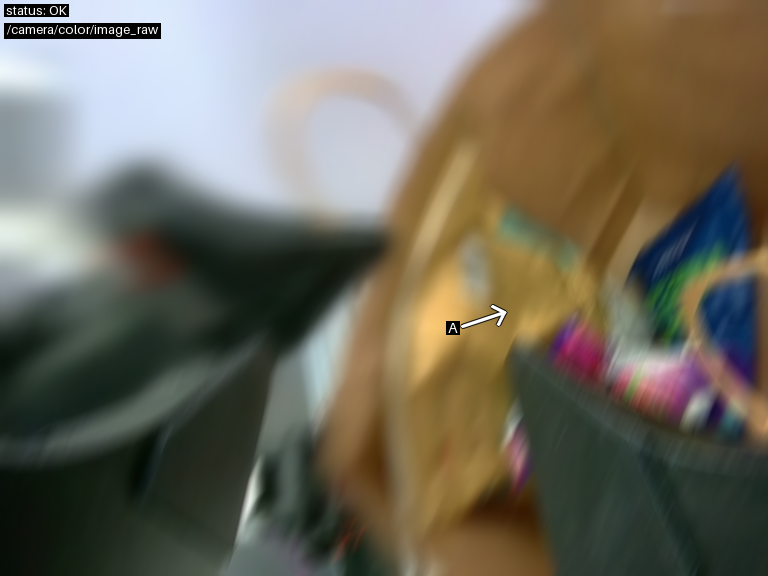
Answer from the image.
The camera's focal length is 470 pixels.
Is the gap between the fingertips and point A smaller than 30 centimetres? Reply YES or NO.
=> YES
